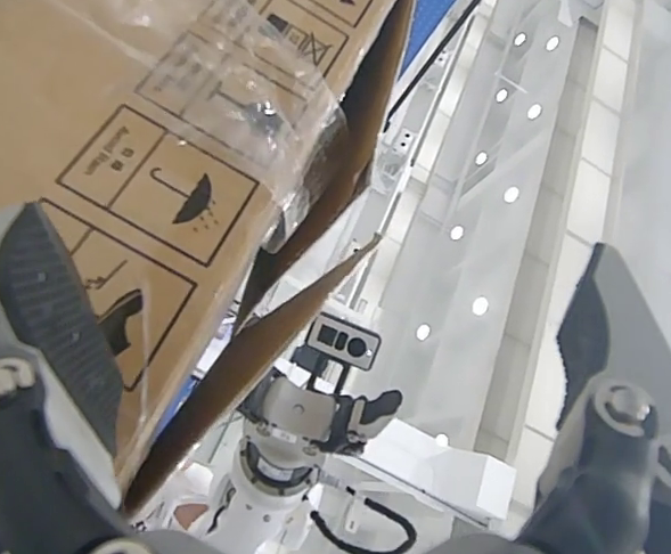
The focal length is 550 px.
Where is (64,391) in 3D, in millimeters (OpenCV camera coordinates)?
(-45, 19, 90)

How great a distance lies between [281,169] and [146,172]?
4.4cm

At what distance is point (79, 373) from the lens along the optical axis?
9.8cm

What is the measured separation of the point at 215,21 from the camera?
0.604ft

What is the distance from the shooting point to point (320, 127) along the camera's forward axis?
0.190 meters

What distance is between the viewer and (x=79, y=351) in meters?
0.102

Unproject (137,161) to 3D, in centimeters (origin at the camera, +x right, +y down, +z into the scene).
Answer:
(-5.9, -3.4, 15.9)

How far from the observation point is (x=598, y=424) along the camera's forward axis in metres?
0.080

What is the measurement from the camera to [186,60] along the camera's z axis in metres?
0.175

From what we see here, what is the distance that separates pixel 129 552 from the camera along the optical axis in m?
0.069

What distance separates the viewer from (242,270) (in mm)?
172

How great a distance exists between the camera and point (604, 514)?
70mm

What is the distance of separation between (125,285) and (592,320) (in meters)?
0.116

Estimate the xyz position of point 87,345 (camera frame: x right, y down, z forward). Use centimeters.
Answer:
(-4.9, 1.4, 10.7)
